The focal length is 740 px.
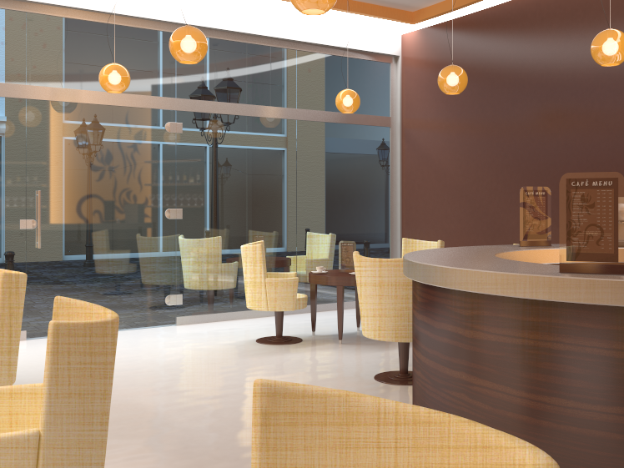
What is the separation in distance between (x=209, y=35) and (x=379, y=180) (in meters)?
3.07

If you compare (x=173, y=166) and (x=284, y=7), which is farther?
(x=284, y=7)

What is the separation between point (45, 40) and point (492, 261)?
19.5ft

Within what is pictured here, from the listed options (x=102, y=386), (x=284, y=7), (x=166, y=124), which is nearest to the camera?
(x=102, y=386)

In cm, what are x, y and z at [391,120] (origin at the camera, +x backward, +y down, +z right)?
(-1032, -160, 112)

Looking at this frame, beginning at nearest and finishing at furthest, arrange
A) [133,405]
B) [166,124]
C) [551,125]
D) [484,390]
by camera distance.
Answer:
[484,390], [133,405], [551,125], [166,124]

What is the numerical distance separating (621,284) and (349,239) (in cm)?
729

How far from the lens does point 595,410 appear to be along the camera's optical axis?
9.37ft

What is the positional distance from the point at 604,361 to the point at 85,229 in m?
6.39

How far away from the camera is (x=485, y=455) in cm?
125

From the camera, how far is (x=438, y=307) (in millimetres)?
3558

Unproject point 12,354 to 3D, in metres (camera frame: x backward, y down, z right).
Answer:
(-4.30, 0.69, -1.70)

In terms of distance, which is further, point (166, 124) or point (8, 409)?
point (166, 124)

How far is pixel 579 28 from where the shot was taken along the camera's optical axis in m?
7.56

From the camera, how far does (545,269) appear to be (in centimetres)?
322

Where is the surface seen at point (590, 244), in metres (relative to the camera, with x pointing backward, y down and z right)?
(-2.99, 0.04, 1.14)

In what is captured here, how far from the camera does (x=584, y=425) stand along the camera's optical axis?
2.89m

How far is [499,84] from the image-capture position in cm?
871

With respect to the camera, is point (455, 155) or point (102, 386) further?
point (455, 155)

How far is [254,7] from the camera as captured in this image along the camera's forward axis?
29.6 ft

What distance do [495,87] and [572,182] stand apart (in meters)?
6.07

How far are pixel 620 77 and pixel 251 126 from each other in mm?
4297

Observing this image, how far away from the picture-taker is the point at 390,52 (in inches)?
400
